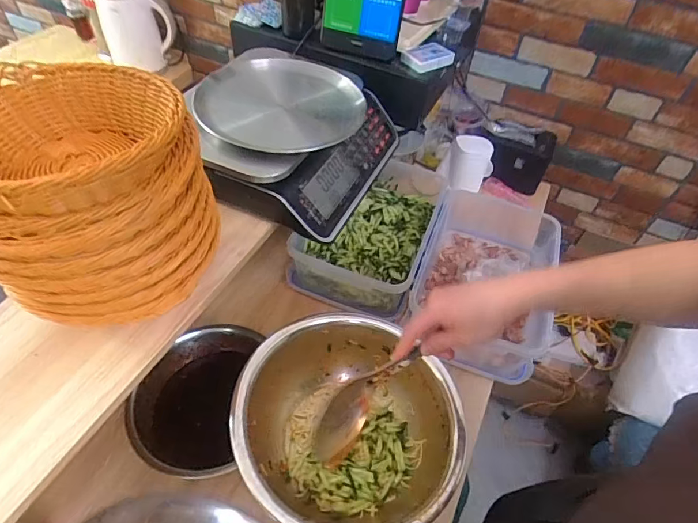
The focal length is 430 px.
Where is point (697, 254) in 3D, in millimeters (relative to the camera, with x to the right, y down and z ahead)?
(326, -6, 393)

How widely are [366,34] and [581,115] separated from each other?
0.575 m

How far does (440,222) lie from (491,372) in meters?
0.298

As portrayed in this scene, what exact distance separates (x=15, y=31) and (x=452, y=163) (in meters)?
1.511

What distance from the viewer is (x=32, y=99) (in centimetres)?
42.7

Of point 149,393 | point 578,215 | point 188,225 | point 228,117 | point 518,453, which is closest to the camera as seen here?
point 188,225

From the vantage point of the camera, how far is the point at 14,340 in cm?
48.6

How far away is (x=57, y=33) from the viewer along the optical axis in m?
1.384

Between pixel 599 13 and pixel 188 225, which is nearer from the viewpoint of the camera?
pixel 188 225

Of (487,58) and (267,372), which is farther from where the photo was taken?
(487,58)

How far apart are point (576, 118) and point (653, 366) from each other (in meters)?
0.623

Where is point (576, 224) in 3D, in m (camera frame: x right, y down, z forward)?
(0.630, -0.102, 1.177)

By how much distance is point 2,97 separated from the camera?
414 mm

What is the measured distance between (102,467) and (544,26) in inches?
45.61

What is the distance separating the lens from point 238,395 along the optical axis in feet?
1.737

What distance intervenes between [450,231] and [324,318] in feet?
1.501

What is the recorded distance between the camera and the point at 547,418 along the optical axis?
1286mm

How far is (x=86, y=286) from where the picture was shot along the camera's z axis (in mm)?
394

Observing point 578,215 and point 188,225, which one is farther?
point 578,215

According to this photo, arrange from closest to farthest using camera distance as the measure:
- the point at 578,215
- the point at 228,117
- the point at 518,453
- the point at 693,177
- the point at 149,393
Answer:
the point at 228,117, the point at 149,393, the point at 693,177, the point at 578,215, the point at 518,453

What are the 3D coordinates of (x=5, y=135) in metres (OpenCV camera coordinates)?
(-0.319, -0.118, 0.415)

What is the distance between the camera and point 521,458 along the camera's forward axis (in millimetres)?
1305

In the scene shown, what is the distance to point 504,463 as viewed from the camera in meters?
1.310
